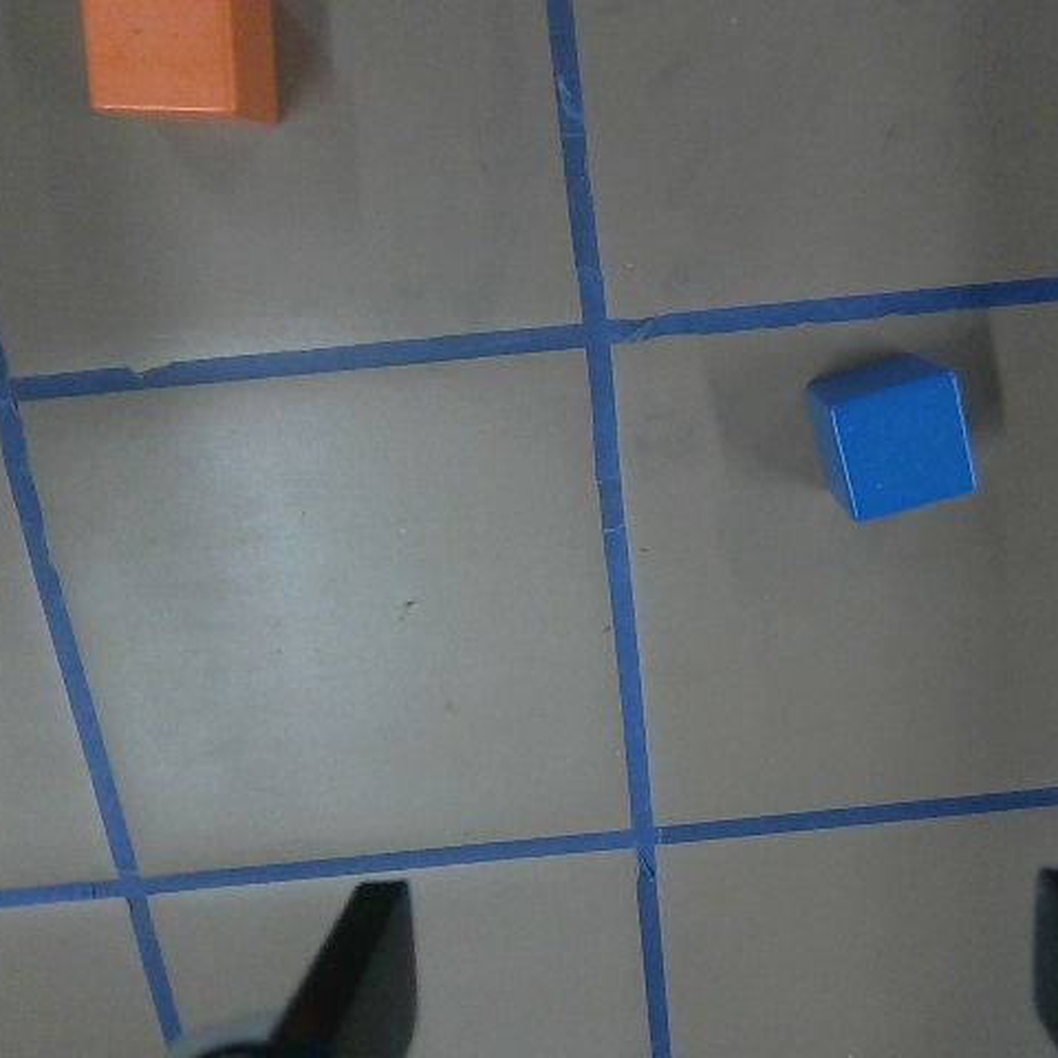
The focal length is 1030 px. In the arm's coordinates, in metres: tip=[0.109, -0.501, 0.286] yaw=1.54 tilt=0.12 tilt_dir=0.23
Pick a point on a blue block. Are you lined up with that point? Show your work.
Blue block: at (889, 419)
Going straight down, the gripper lands at: (649, 513)
Gap right in the picture: about 0.089 m
Gap up in the picture: about 0.045 m
Picture right, in the arm's axes = (cos(yaw), sin(yaw)) = (cos(1.54), sin(1.54)) = (0.031, 1.000)
Picture up, in the arm's axes = (-sin(yaw), cos(yaw)) = (-1.000, 0.031)
Move = gap right * picture right + gap up * picture up = 0.089 * (0.031, 1.000) + 0.045 * (-1.000, 0.031) = (-0.042, 0.090) m
New position = tip + move = (0.109, -0.501) + (-0.042, 0.090) = (0.067, -0.411) m
Distance to move = sqrt((-0.042)^2 + 0.090^2) = 0.099 m
Lined up (within 0.02 m)? 0.099 >= 0.02, so no
